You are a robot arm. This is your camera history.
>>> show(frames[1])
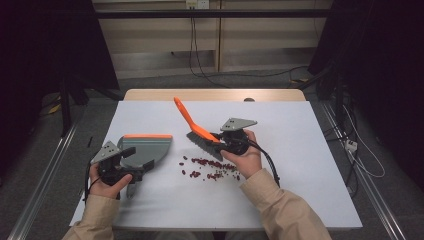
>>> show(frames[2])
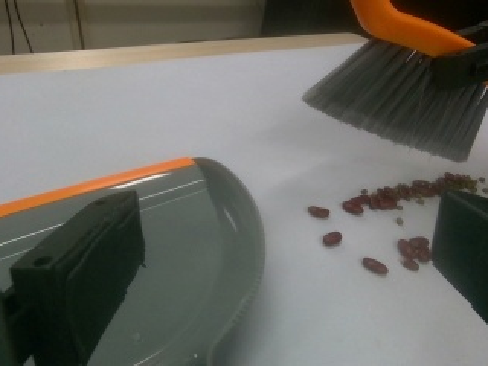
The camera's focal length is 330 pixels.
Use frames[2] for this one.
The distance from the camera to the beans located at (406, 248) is 23 cm.
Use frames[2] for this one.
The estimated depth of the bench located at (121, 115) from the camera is 30 cm.
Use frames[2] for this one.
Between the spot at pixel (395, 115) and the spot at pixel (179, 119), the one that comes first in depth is the spot at pixel (395, 115).
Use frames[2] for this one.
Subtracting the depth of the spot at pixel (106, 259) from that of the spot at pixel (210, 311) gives 10 cm.
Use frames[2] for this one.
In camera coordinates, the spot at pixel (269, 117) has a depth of 33 cm.
